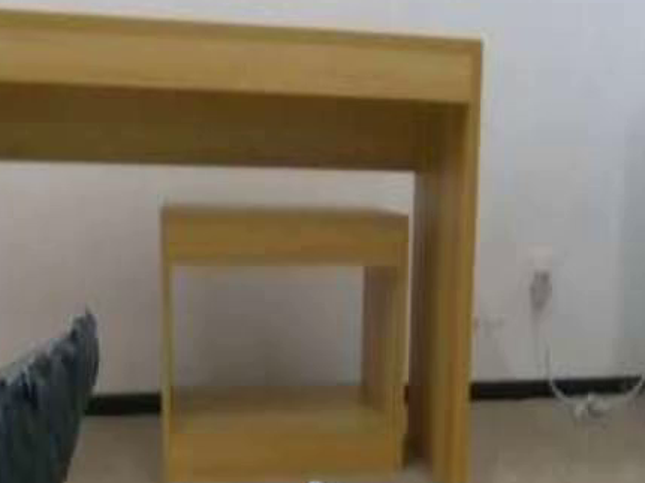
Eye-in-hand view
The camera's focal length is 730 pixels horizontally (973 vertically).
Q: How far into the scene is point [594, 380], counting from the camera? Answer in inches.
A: 92.8 in.
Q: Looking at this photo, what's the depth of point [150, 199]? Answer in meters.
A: 2.076 m.
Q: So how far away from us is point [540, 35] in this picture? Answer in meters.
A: 2.279 m.
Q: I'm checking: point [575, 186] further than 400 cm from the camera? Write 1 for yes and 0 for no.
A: 0
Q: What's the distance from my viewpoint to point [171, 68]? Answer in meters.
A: 1.468 m.
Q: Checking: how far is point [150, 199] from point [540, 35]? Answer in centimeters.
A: 124.9 cm.
